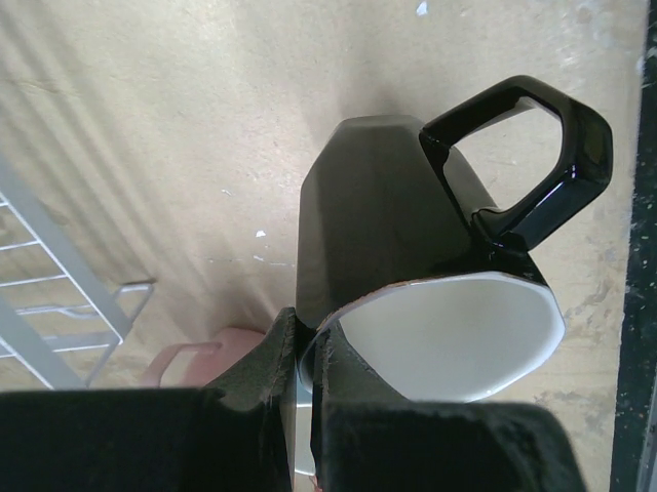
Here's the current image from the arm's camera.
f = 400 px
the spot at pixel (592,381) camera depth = 34.1 cm
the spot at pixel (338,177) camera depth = 14.7 cm
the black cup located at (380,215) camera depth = 12.4 cm
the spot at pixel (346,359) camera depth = 9.3 cm
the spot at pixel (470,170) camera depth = 14.4 cm
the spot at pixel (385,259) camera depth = 11.1 cm
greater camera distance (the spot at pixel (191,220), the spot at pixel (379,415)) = the spot at pixel (191,220)
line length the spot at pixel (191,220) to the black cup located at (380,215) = 18.9 cm
